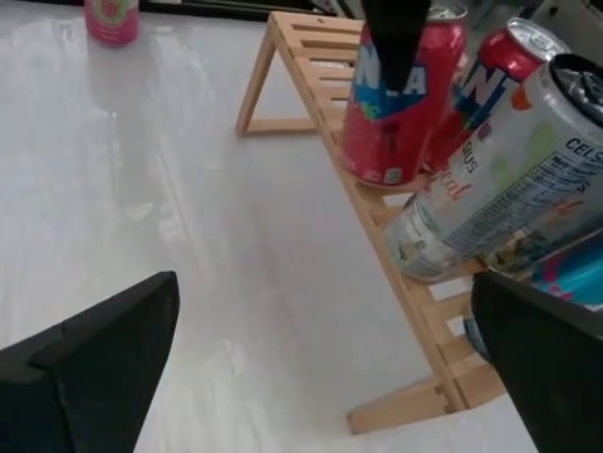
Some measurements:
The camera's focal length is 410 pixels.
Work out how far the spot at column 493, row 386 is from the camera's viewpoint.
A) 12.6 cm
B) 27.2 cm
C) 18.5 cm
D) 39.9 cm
B) 27.2 cm

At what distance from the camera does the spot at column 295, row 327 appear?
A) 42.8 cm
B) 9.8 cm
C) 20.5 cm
A) 42.8 cm

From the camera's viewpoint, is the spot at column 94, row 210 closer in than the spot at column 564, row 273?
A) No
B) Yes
A) No

